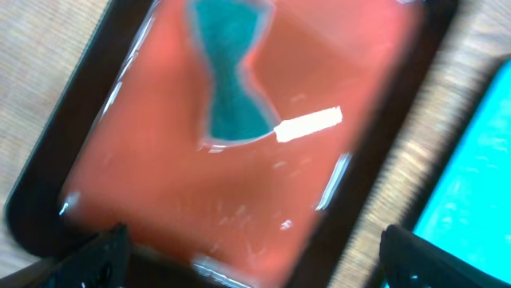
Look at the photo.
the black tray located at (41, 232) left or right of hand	left
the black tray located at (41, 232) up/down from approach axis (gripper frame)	down by 1.5 inches
